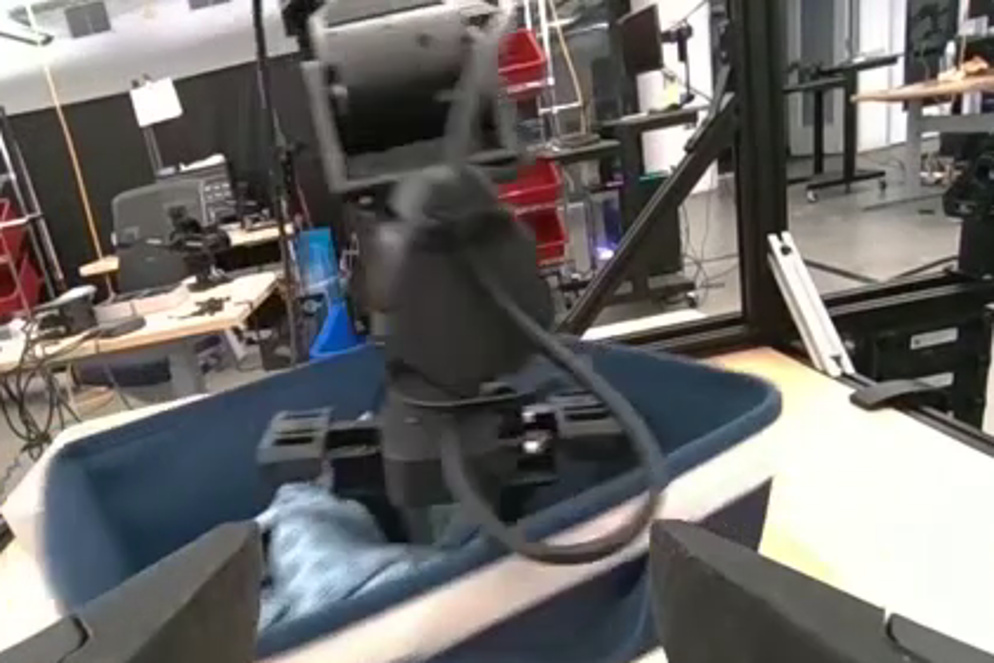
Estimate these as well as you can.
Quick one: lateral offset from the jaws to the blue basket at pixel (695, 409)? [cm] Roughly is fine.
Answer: 12 centimeters right
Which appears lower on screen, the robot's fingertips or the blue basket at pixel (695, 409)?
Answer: the robot's fingertips
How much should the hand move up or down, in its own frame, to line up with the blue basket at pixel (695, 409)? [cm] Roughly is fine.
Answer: 5 centimeters down
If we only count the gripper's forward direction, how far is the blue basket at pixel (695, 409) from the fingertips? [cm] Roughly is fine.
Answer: 22 centimeters
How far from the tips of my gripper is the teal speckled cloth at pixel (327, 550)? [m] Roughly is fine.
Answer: 0.20 meters
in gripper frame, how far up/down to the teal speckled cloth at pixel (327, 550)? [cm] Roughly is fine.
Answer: 9 centimeters down
